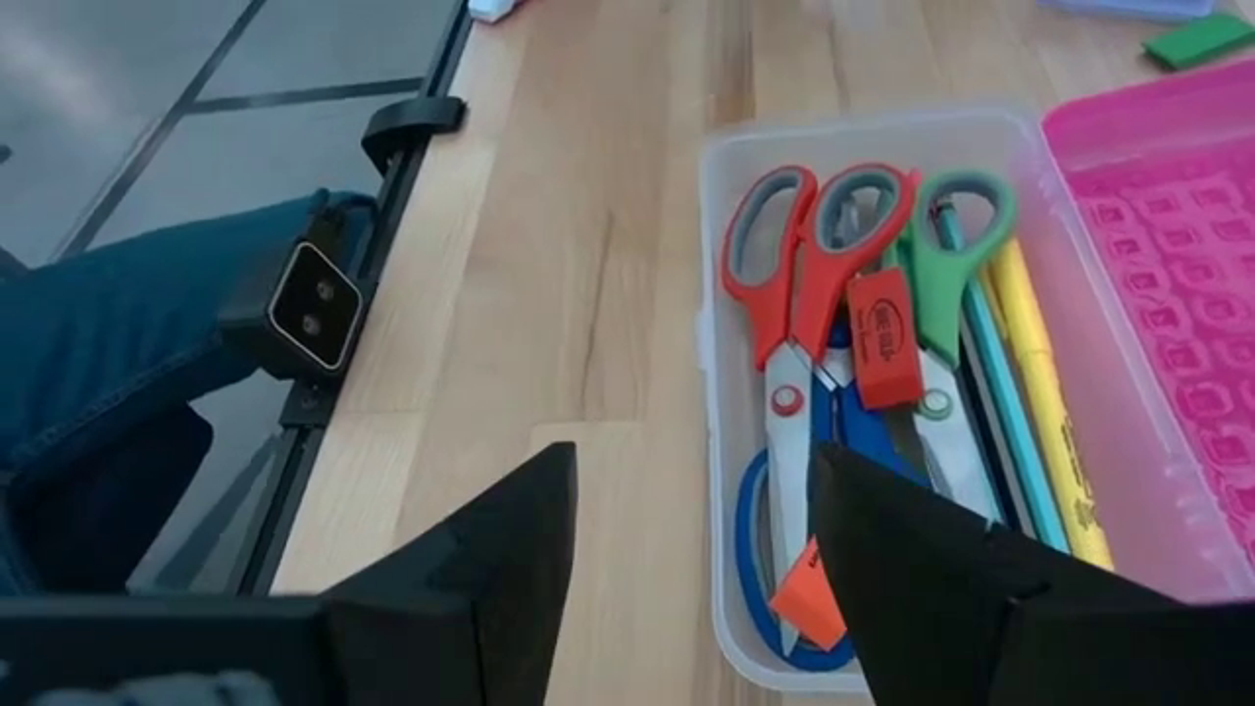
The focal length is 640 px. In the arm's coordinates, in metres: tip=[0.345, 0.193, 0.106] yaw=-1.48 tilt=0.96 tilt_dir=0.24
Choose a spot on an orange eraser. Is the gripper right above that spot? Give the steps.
Orange eraser: pixel (877, 293)
Where the gripper would land: (728, 583)
Gap right in the image: about 0.060 m
Gap up in the image: about 0.100 m
Image right, in the arm's axes = (cos(yaw), sin(yaw)) = (cos(-1.48), sin(-1.48)) = (0.091, -0.996)
Image up, in the arm's axes = (-sin(yaw), cos(yaw)) = (0.996, 0.091)
Move = gap right * image right + gap up * image up = 0.060 * (0.091, -0.996) + 0.100 * (0.996, 0.091) = (0.105, -0.051) m
Target = tip + move = (0.345, 0.193) + (0.105, -0.051) = (0.450, 0.142) m
Distance to move = sqrt(0.105^2 + (-0.051)^2) = 0.117 m
Lined up (within 0.02 m)? 0.117 >= 0.02, so no
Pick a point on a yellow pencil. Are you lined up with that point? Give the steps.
Yellow pencil: pixel (1016, 301)
Where the gripper would land: (728, 583)
Gap right in the image: about 0.110 m
Gap up in the image: about 0.099 m
Image right, in the arm's axes = (cos(yaw), sin(yaw)) = (cos(-1.48), sin(-1.48)) = (0.091, -0.996)
Image up, in the arm's axes = (-sin(yaw), cos(yaw)) = (0.996, 0.091)
Move = gap right * image right + gap up * image up = 0.110 * (0.091, -0.996) + 0.099 * (0.996, 0.091) = (0.109, -0.101) m
Target = tip + move = (0.345, 0.193) + (0.109, -0.101) = (0.454, 0.092) m
Distance to move = sqrt(0.109^2 + (-0.101)^2) = 0.149 m
Lined up (within 0.02 m)? 0.149 >= 0.02, so no
